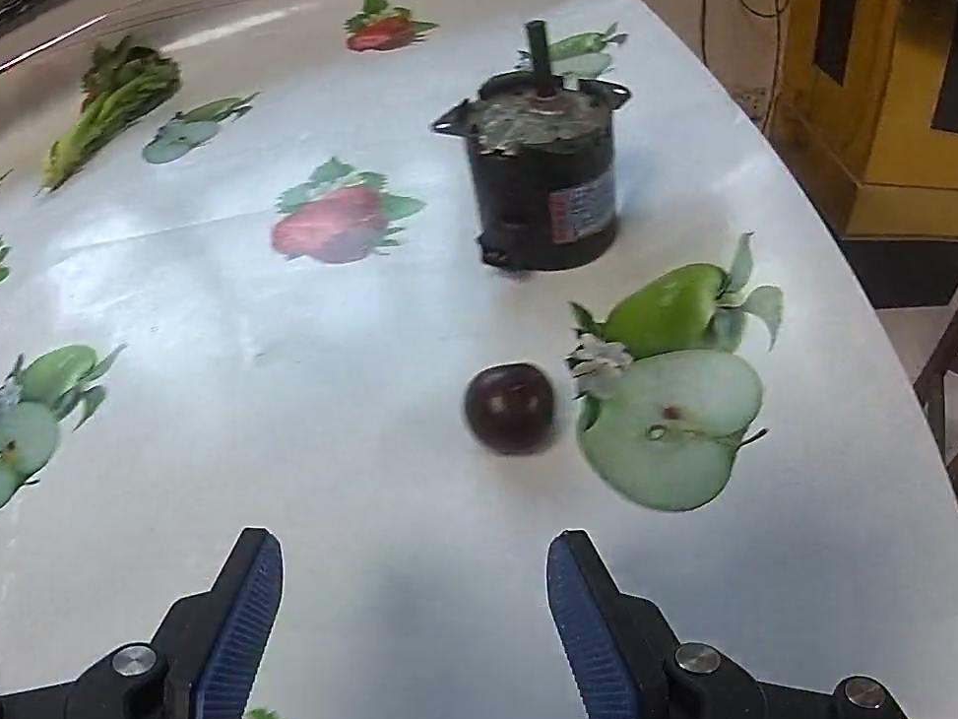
I'd like to know the width of the plum. Report lengths in cm.
Answer: 2.8 cm
I want to know how far the motor is from the camera. Report lengths in cm.
Answer: 20.2 cm
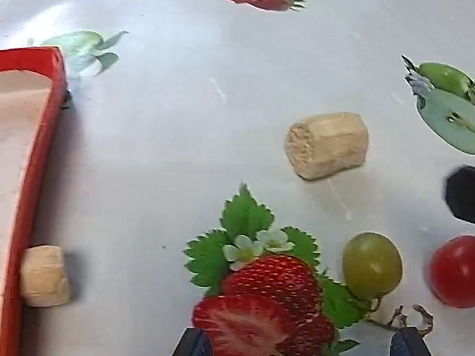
I'd like to know the width of the green grape. Report lengths in cm.
Answer: 2.8 cm
I want to know how far the larger chunk is from the camera. Report lengths in cm.
Answer: 18.8 cm
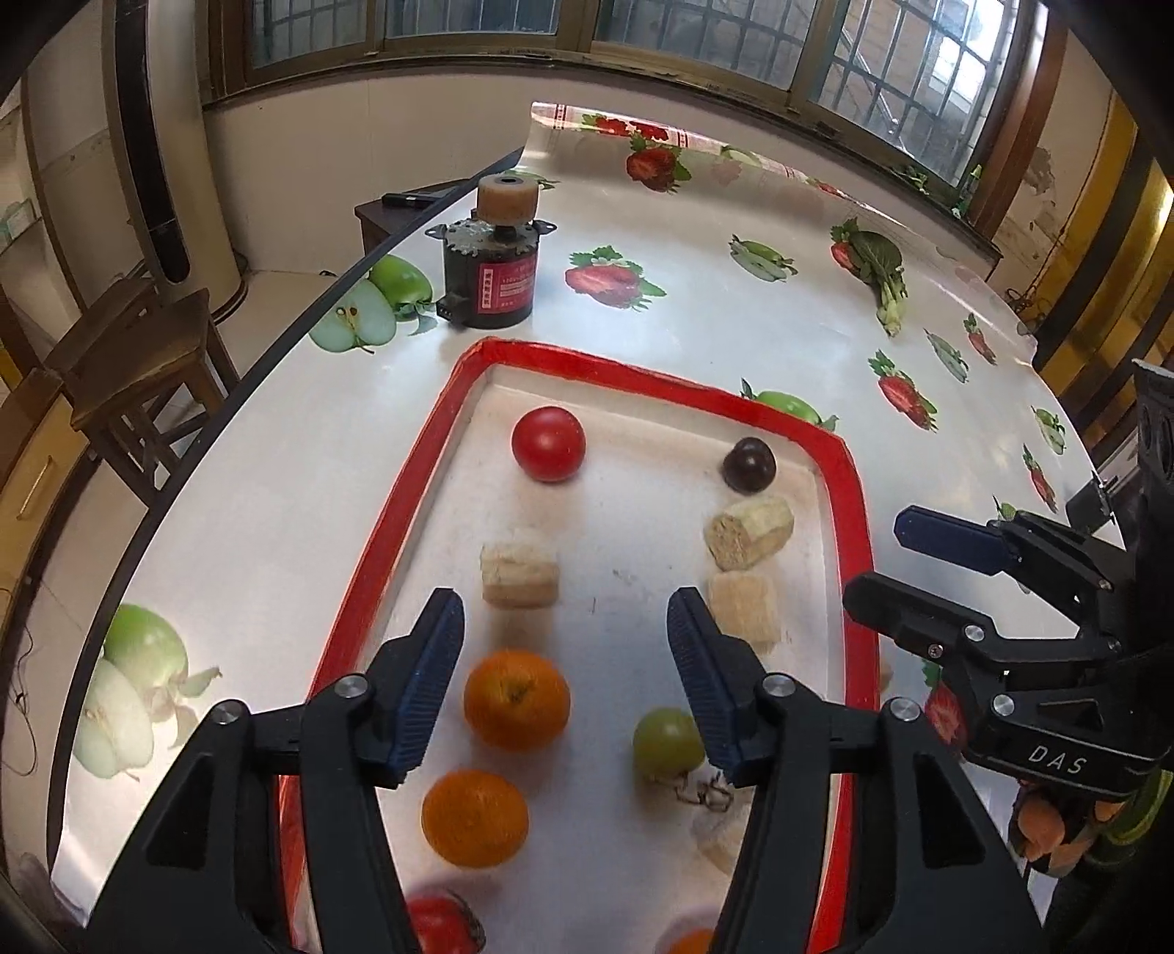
I'd like to know the width of the tomato. Report lengths in cm.
Answer: 3.2 cm
I want to know how far the green grape is from the camera. Report lengths in cm.
Answer: 13.0 cm
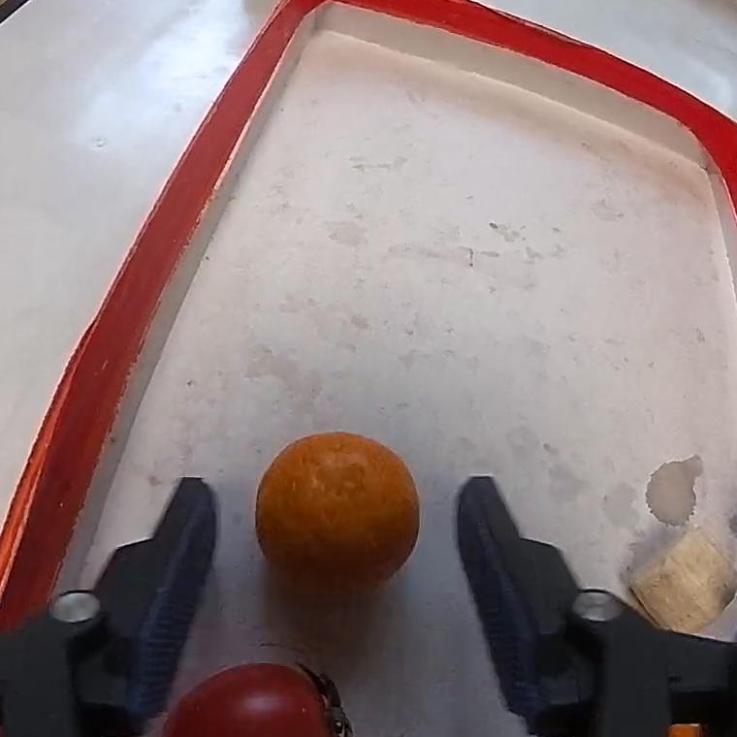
I'd like to know the width of the orange. Report lengths in cm.
Answer: 3.3 cm
I want to know how far the orange is from the camera. Report lengths in cm.
Answer: 11.0 cm
